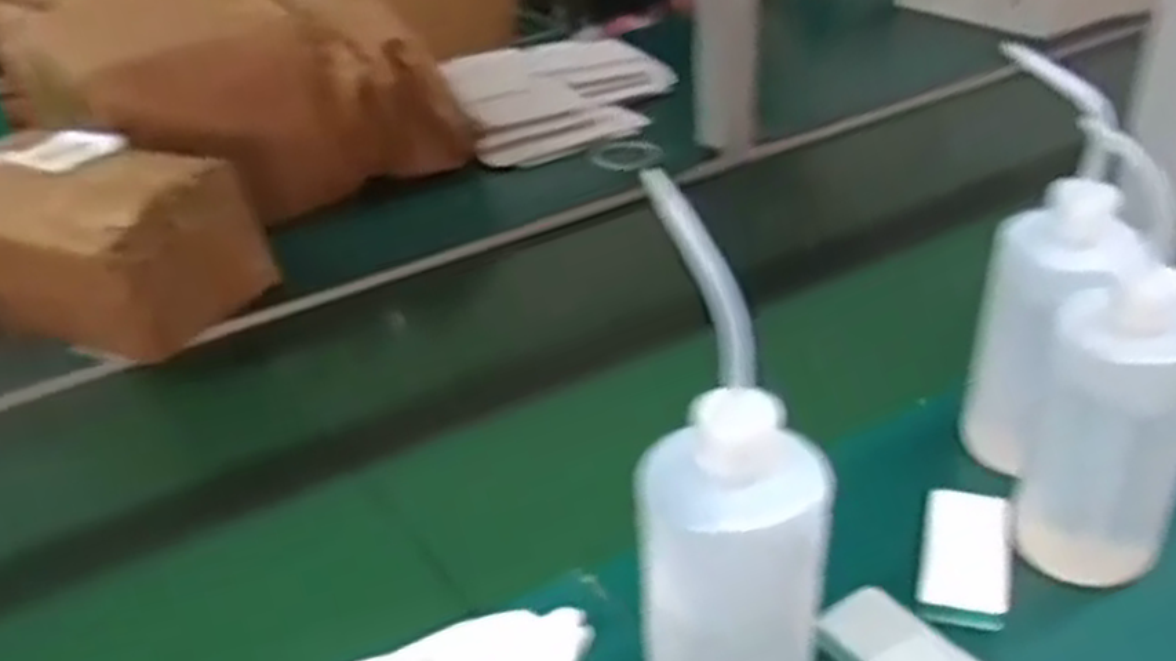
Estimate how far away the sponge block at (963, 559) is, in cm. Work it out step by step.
Opposite edges: (965, 491), (965, 627)
Real size ≈ 7.3 cm
Apparent size = 627 - 491 = 136 px
Focal length ≈ 1080 px
Distance from the camera = focal length * real size / apparent size = 1080 * 7.3 / 136 = 58.0 cm
